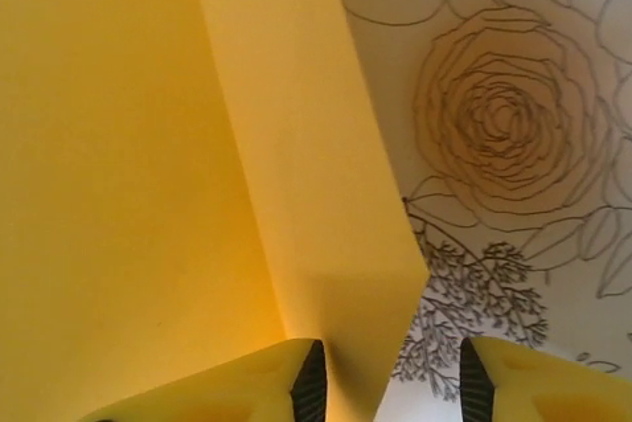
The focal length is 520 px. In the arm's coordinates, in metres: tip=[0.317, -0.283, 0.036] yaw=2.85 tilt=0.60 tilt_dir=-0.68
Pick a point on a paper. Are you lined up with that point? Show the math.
Paper: at (114, 118)
Spot straight below the gripper: (446, 308)
Offset right in the picture ≈ -0.060 m
Offset up in the picture ≈ 0.043 m
Picture right, in the arm's axes = (cos(yaw), sin(yaw)) = (cos(2.85), sin(2.85)) = (-0.958, 0.287)
Picture up, in the arm's axes = (-sin(yaw), cos(yaw)) = (-0.287, -0.958)
Move = offset right × picture right + offset up × picture up = -0.060 × (-0.958, 0.287) + 0.043 × (-0.287, -0.958) = (0.045, -0.058) m
Goal = tip + move = (0.317, -0.283) + (0.045, -0.058) = (0.362, -0.341) m
Distance to move = √(0.045² + (-0.058)²) = 0.073 m
Lined up (within 0.02 m)? 0.073 ≥ 0.02, so no
